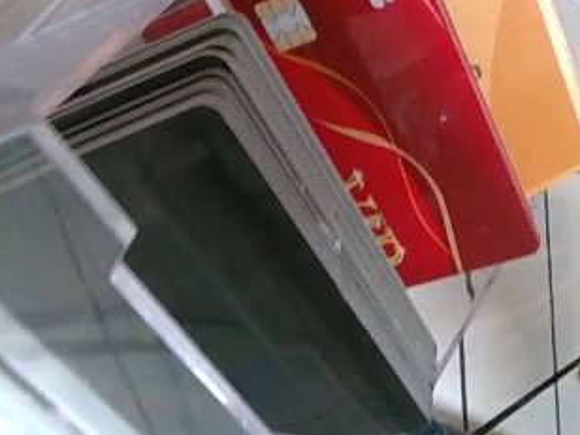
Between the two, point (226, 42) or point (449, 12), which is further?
point (449, 12)

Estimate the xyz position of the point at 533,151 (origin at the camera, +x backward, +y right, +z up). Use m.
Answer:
(-0.172, 0.057, 0.015)

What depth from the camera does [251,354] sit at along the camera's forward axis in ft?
0.44

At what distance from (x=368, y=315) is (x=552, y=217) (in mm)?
263

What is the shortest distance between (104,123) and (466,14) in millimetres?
81

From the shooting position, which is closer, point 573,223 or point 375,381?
point 375,381

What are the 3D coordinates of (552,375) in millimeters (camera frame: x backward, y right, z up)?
(-362, 127, -76)

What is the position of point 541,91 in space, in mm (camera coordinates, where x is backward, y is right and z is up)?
(-164, 56, 28)

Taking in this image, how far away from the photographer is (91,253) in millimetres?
110

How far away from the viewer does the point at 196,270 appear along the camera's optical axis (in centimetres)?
12.3

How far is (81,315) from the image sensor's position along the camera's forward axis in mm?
124

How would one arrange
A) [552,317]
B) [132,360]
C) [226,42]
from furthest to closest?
[552,317]
[132,360]
[226,42]

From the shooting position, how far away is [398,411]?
14.6cm

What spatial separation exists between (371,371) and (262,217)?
0.132 feet

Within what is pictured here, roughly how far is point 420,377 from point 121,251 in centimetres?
6.9

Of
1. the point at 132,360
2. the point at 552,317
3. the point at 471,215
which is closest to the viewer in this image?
the point at 132,360

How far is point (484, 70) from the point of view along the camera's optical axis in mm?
158

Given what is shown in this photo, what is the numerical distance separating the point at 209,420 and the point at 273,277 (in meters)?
0.03

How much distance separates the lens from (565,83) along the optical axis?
0.539 ft

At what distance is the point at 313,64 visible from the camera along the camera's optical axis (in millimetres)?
141

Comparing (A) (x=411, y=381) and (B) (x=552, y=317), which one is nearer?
(A) (x=411, y=381)

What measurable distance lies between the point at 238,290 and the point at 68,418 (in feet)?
0.17

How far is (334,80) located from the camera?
0.14 metres
